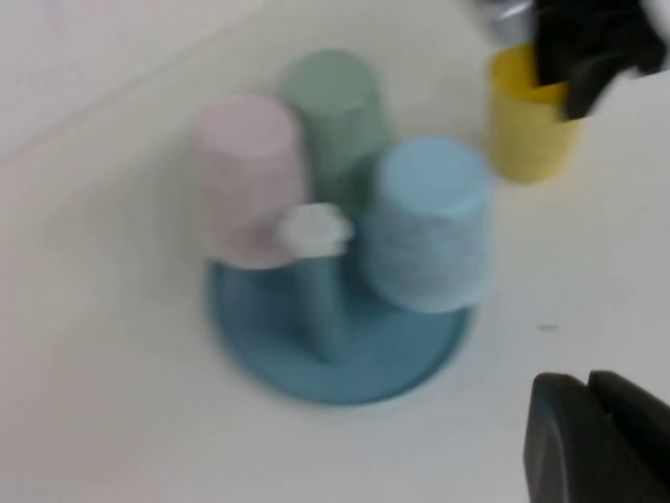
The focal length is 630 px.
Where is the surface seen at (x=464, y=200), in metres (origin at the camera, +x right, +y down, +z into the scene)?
(0.072, -0.032, 0.341)

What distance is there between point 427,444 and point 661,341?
18.4cm

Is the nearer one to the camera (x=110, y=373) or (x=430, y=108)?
(x=110, y=373)

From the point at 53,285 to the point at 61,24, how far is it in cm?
21.0

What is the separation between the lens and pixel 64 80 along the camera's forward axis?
54.0 centimetres

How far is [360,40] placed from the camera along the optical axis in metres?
0.635

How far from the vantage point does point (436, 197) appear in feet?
1.117

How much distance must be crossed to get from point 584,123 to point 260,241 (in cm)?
33.9

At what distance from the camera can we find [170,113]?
1.882 feet

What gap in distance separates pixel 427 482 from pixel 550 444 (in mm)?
316

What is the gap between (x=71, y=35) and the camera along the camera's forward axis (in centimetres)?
52.0

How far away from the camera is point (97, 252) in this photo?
0.487 meters

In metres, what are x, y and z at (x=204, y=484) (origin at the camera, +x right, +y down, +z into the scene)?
(-0.078, 0.140, 0.395)

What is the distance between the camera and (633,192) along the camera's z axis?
522 mm

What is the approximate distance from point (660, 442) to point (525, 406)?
350 mm

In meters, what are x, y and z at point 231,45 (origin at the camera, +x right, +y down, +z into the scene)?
(-0.098, -0.213, 0.630)

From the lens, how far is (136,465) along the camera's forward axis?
0.403 metres

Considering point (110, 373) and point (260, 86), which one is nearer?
point (110, 373)

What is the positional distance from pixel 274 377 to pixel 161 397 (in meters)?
0.076

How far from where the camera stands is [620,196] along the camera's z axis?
0.519 meters
